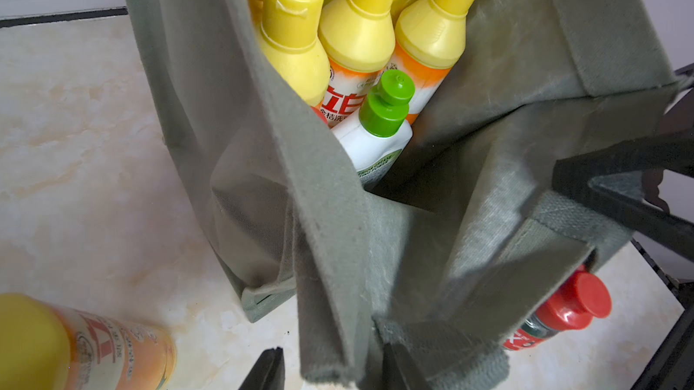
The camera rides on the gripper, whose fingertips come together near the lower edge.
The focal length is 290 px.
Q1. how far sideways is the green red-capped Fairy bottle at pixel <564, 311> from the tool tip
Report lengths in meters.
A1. Laterally, the green red-capped Fairy bottle at pixel <564, 311> lies away from the gripper tips by 0.121 m right.

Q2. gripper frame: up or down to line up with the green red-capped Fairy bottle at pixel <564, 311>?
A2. For pointing at the green red-capped Fairy bottle at pixel <564, 311>, the required vertical shift in the gripper's own frame is down.

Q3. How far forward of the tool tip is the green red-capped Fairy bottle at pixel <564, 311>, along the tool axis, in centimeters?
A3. Along where the gripper points, the separation between its tips and the green red-capped Fairy bottle at pixel <564, 311> is 4.7 cm.

